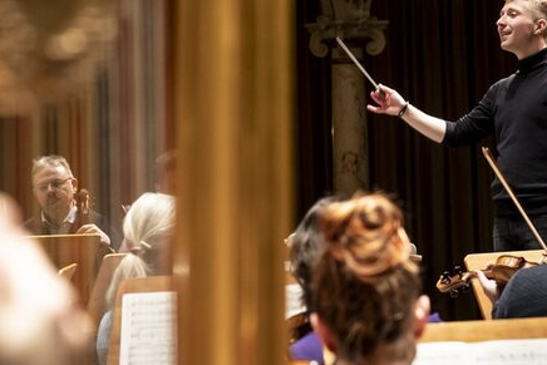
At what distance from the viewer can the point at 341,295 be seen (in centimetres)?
192

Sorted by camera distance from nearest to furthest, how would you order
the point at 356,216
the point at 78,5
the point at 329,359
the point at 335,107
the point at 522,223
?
the point at 78,5 → the point at 356,216 → the point at 329,359 → the point at 522,223 → the point at 335,107

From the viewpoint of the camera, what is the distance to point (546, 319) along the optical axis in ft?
8.34

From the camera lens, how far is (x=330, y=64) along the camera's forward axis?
10363 millimetres

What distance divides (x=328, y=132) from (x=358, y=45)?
3.08 ft

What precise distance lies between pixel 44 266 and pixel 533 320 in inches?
77.0

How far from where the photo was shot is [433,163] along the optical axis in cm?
1071

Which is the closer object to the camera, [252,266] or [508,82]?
[252,266]

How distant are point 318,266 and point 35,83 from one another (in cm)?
111

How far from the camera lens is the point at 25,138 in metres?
0.93

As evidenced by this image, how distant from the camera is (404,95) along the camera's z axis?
1062cm

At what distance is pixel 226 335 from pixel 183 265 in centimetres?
6

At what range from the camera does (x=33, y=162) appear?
1.03 meters

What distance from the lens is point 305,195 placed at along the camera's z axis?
10.6 meters

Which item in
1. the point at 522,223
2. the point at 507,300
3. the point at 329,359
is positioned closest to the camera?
the point at 329,359

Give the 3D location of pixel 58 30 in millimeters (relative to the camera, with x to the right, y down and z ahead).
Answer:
(-144, -102, 865)

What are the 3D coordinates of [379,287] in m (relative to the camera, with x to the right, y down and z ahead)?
(0.16, 0.16, 1.90)

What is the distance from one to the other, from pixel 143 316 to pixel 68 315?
2580 mm

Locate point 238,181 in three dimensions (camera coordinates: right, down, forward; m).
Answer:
(-0.03, 0.00, 1.02)

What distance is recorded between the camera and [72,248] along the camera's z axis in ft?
12.4

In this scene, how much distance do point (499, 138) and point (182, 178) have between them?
454 centimetres

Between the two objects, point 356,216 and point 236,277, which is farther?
point 356,216

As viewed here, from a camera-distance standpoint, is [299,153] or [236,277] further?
[299,153]
